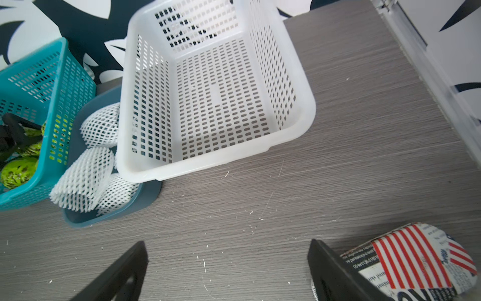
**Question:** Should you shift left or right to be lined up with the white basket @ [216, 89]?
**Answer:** Left

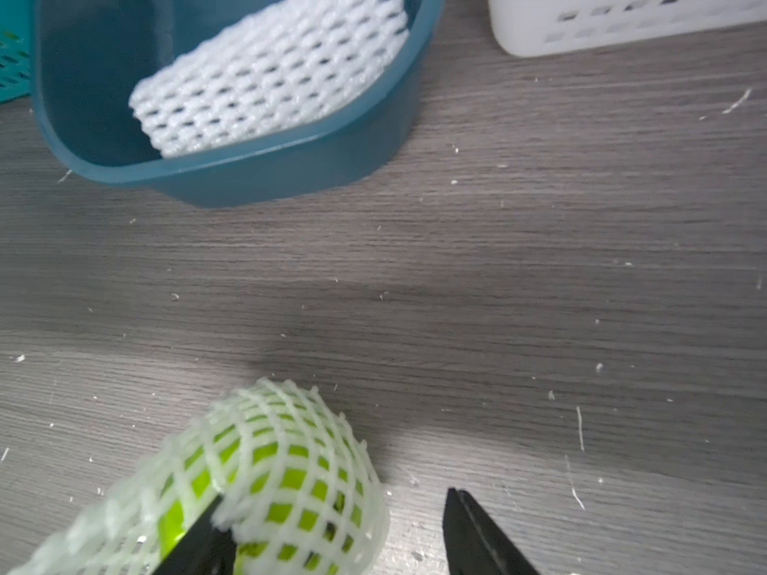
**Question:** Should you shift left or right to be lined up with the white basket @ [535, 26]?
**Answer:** Right

